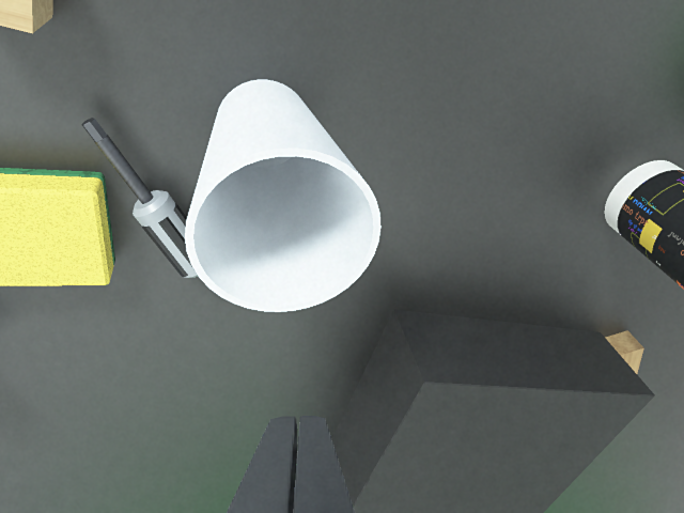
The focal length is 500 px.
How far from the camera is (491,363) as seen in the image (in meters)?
0.37

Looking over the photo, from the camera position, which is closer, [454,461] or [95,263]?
[95,263]

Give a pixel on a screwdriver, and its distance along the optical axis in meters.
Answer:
[150,205], 0.273 meters

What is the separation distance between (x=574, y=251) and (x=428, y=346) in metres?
0.14

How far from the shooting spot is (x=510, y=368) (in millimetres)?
370

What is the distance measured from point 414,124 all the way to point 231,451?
0.33 m

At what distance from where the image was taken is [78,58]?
243 mm

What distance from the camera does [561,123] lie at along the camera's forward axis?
12.56 inches

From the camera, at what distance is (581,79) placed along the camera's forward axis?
0.30 metres

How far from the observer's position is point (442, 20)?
26.7 cm

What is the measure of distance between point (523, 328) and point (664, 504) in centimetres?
55.3

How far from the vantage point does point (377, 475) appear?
0.39m

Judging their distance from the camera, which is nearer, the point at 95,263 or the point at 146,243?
the point at 95,263

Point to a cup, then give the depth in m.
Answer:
(278, 205), 0.264 m

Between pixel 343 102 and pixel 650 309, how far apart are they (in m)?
0.35

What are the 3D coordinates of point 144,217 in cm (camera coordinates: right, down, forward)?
(-10.8, -2.1, 27.4)

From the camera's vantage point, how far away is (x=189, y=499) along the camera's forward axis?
48.3cm

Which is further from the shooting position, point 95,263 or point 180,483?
point 180,483

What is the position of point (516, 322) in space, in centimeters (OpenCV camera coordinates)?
(14.9, 5.6, 42.6)

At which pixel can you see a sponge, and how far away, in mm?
(1, 226), 258 mm
